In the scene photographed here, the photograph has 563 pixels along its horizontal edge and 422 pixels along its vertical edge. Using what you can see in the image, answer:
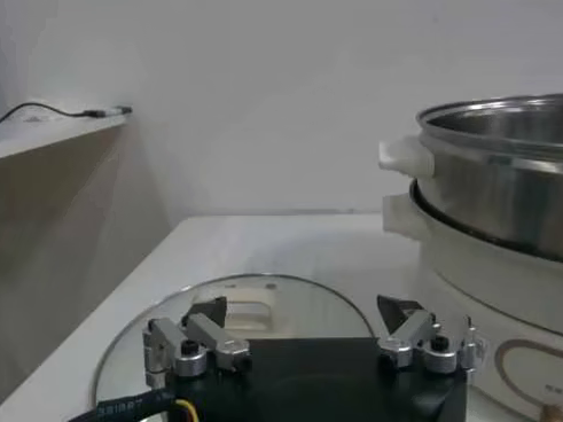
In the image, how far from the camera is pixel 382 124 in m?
0.653

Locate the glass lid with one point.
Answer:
(258, 310)

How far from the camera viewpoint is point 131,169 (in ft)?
2.449

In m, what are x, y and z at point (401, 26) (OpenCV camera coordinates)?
(0.190, -0.290, 0.593)

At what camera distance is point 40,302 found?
89.7 cm

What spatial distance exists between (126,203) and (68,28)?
1.094 ft

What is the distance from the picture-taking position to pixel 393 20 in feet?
1.939

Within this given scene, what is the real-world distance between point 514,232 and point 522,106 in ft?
0.808

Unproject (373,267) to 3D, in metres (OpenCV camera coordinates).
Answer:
(0.128, 0.079, 0.527)

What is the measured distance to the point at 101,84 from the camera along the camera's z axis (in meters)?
0.697

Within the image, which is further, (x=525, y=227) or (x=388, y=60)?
(x=388, y=60)

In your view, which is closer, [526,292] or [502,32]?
[526,292]

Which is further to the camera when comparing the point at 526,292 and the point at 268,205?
the point at 268,205

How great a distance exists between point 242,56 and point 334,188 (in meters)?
0.283

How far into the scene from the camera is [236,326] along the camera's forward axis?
1.224 ft

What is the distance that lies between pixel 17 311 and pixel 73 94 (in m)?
0.570

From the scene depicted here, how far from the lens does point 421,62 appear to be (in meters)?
0.608

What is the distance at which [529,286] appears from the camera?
0.826ft
